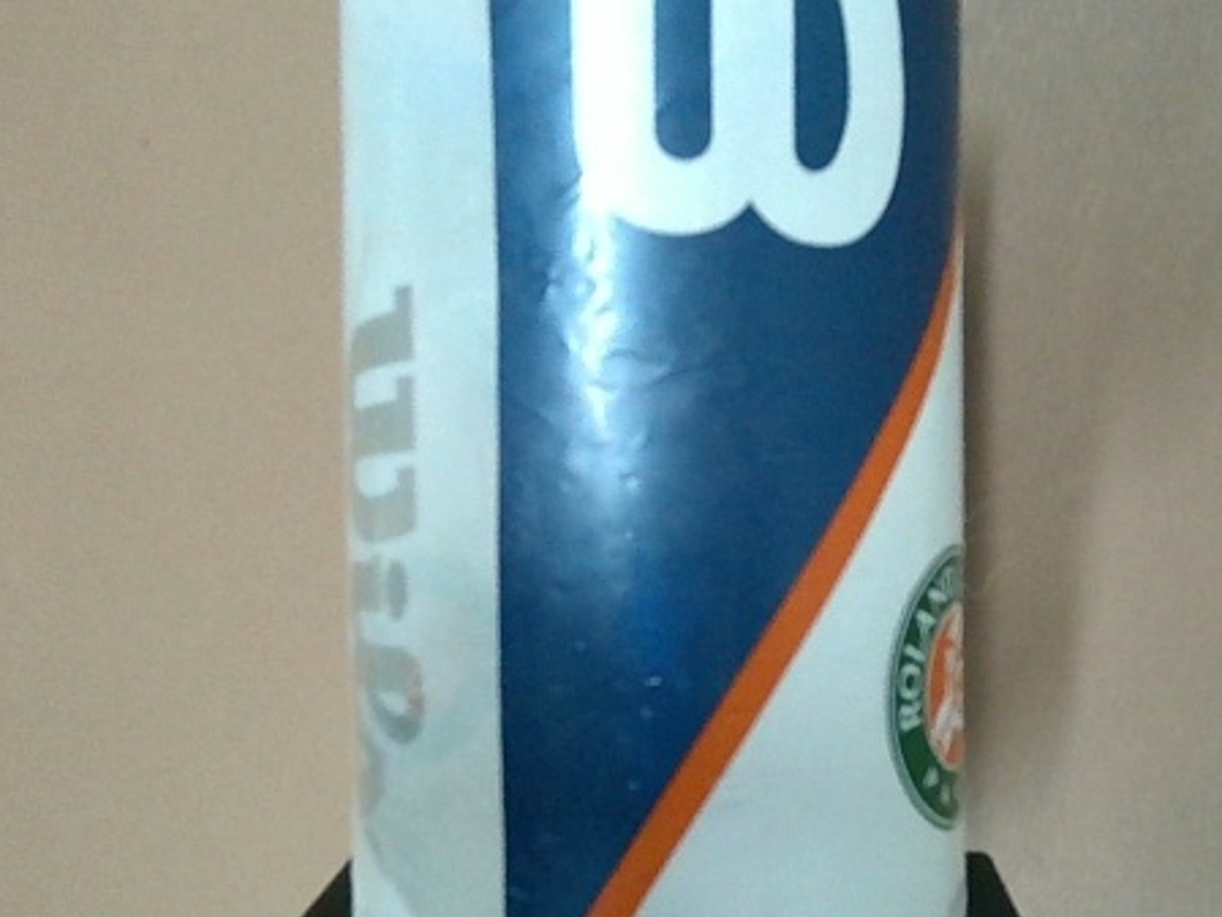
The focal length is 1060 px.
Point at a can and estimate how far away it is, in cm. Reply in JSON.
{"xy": [654, 91], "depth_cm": 9.1}
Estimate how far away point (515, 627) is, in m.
0.096
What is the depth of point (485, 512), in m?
0.097
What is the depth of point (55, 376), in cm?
24.9
